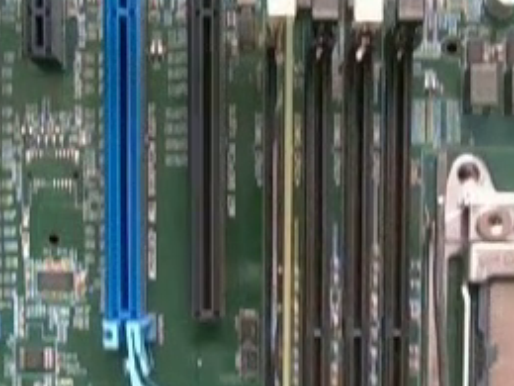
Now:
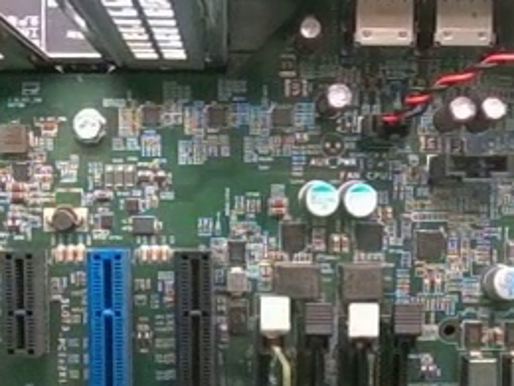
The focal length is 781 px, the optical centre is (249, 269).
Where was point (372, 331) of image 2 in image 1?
[377, 16]
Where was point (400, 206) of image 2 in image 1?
out of view
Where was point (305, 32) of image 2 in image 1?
out of view
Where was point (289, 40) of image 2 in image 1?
out of view
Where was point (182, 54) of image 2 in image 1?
out of view
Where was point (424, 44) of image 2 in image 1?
out of view
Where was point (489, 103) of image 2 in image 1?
out of view
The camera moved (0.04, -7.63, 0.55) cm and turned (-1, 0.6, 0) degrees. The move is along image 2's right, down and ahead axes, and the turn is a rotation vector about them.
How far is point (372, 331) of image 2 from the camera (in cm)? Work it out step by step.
Match in image 1: (377, 16)
Lens distortion: small
Corrected for the turn = (377, 16) rotated by (1, -0.6, 0) degrees = (369, 1)
Parallax in y = 1 − 331 = -330 px
Pixels from centre = 1 − 269 = -268 px
Depth = (focal length × move down − pixels from centre × move ahead) / parallax = (781 × (-7.63) − (-268) × 0.55) / (-330) = (-5959.03 − (-147.4)) / (-330) = -5811.63 / (-330) = 17.6 cm
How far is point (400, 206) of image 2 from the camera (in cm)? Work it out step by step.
Match in image 1: out of view, so can't triangulate
Depth by eye ≈ 19.3 cm
